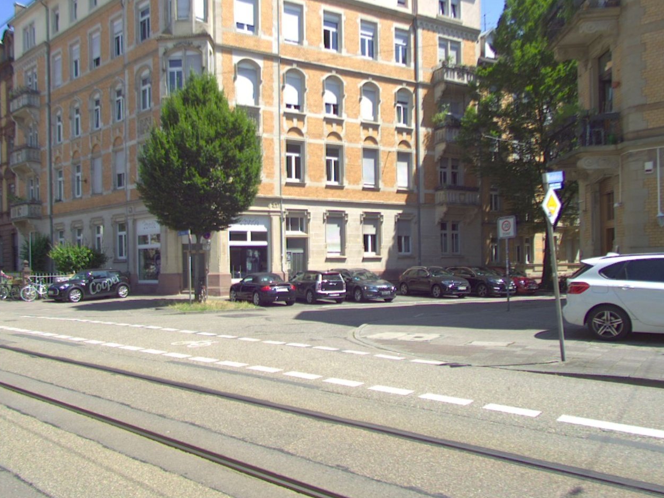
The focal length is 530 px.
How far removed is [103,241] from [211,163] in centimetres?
1366

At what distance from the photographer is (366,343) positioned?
11.0 m

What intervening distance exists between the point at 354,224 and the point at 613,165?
17174 millimetres

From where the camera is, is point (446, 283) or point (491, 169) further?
point (491, 169)

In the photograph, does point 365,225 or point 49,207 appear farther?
point 49,207

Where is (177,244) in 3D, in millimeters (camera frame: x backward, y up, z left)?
(-26647, 240, 8031)

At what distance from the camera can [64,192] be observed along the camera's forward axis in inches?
1307

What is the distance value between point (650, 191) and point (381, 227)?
18.5 m

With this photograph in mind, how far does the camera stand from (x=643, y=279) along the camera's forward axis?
1017 cm

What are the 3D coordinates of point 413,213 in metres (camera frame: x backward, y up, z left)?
(-33.77, 2.15, -4.99)

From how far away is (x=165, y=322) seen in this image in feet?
48.3

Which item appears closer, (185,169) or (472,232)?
(185,169)

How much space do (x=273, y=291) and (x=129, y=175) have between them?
13.0m

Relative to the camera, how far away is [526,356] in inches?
346

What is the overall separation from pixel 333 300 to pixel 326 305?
2.03 ft

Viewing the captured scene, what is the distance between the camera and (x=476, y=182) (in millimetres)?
36525

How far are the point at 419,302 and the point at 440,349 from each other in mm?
15159

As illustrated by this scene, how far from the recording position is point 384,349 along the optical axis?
1030 cm

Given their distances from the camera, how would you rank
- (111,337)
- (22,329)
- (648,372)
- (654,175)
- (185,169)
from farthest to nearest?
(185,169) → (654,175) → (22,329) → (111,337) → (648,372)

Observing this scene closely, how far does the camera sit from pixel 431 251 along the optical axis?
112 feet

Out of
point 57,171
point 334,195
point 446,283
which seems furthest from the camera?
point 57,171

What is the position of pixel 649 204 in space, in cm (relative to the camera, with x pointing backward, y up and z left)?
(-1470, 111, -814)

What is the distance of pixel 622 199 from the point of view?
15.3 metres
